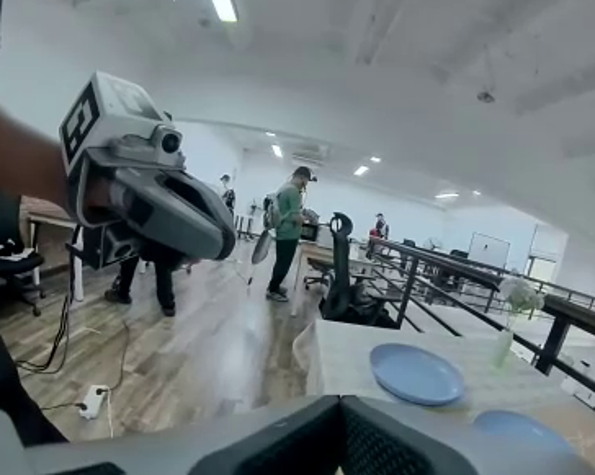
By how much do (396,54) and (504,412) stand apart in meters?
3.737

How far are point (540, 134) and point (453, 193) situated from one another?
6.785ft

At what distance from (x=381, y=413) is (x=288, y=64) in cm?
389.6

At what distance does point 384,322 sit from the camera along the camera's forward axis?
5.786ft

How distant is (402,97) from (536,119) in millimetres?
2171

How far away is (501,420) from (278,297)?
2.873m

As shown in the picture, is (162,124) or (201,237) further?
(162,124)

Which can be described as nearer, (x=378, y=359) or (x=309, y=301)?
(x=378, y=359)

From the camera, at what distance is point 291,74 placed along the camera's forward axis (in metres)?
3.162

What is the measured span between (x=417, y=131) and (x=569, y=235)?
12.645 feet

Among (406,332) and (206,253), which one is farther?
(406,332)

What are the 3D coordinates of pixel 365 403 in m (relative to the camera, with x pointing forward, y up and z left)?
(0.086, -0.069, -0.026)

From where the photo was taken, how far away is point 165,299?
226.6 centimetres

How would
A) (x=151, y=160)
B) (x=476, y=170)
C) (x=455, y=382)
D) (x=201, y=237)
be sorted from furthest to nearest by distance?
(x=476, y=170)
(x=455, y=382)
(x=151, y=160)
(x=201, y=237)

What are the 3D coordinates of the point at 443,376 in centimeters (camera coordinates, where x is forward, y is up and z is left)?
(48.6, -34.4, -36.1)

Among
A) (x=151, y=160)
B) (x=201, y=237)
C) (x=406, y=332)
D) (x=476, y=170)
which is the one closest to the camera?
(x=201, y=237)

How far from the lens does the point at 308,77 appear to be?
3149mm

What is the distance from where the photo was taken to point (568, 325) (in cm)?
54.2

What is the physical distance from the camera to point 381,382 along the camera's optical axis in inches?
17.49

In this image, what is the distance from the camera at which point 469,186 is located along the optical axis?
3204 mm

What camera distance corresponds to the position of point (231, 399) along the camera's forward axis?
49.04 inches

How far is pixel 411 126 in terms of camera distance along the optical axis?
3119 millimetres

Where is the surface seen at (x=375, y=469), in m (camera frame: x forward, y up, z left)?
(0.065, -0.087, -0.026)
